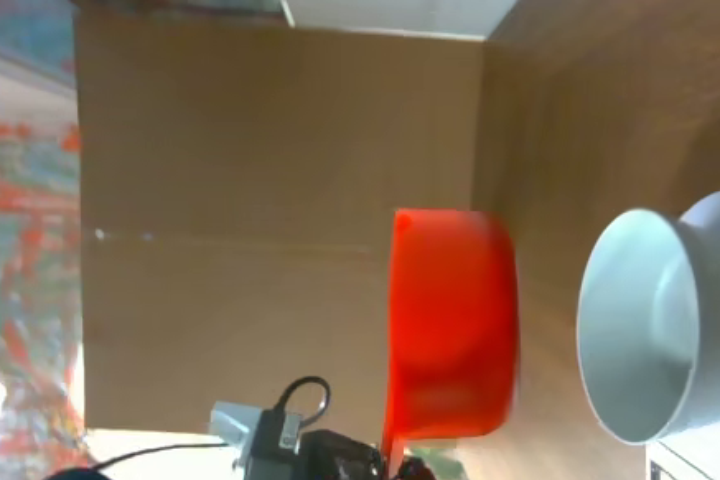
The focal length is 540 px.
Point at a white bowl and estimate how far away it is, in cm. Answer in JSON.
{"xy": [673, 319], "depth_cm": 31.3}
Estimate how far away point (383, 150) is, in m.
1.037
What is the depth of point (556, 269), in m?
0.606
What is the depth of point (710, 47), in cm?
35.5
